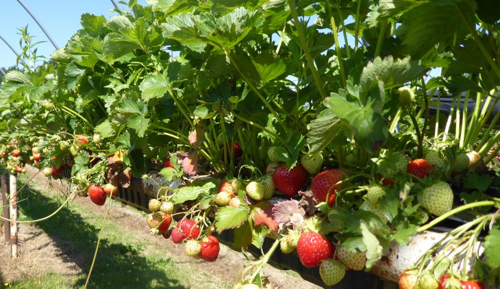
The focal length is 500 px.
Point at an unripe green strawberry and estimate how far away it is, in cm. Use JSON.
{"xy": [436, 198], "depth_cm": 44.9}
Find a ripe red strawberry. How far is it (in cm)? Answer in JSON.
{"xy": [327, 185], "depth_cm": 51.4}
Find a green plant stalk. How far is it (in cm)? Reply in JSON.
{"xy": [453, 212], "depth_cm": 42.5}
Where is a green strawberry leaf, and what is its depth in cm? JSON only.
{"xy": [193, 191], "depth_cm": 70.8}
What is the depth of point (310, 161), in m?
0.568
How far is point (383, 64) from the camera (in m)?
0.414
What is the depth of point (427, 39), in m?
0.438
